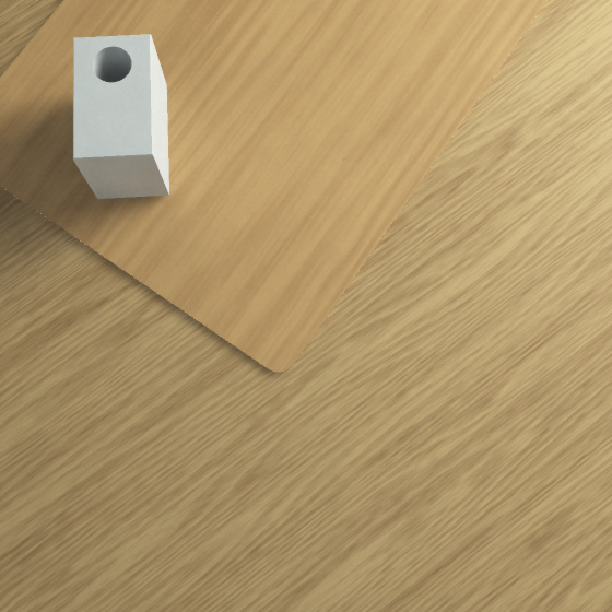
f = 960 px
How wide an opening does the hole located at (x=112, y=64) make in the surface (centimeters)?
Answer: 1.9
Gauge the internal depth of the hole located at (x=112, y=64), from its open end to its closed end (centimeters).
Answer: 3.0
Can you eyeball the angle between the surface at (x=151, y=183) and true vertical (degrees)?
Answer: 0
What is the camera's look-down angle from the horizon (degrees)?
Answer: 77
